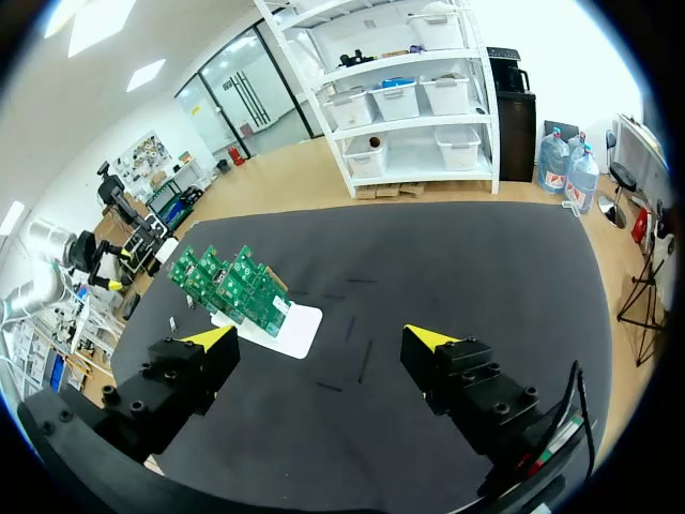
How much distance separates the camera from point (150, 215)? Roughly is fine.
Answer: around 9 ft
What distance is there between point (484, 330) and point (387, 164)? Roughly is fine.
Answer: around 5 ft
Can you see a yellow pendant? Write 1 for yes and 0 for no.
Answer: 0
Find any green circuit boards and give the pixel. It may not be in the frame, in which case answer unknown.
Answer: (230, 283)
